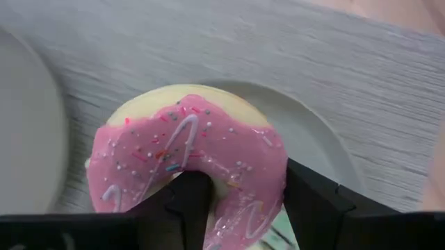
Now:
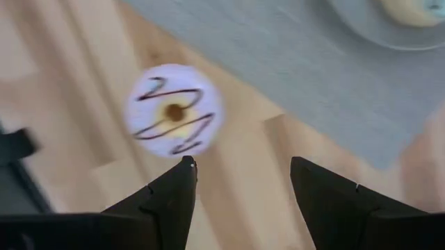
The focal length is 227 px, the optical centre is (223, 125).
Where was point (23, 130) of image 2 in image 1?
out of view
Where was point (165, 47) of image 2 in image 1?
out of view
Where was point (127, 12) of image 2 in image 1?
out of view
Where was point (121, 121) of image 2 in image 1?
out of view
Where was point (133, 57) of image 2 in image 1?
out of view
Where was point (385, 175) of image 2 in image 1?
out of view
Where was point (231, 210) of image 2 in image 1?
out of view
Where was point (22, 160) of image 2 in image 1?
out of view
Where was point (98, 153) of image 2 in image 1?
out of view
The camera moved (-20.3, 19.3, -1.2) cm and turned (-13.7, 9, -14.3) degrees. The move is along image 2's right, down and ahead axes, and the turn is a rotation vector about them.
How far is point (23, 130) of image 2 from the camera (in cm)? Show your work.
Match in image 1: out of view, so can't triangulate
Depth by eye: about 21.0 cm
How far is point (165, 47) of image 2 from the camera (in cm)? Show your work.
Match in image 1: out of view, so can't triangulate
Depth by eye: about 20.3 cm
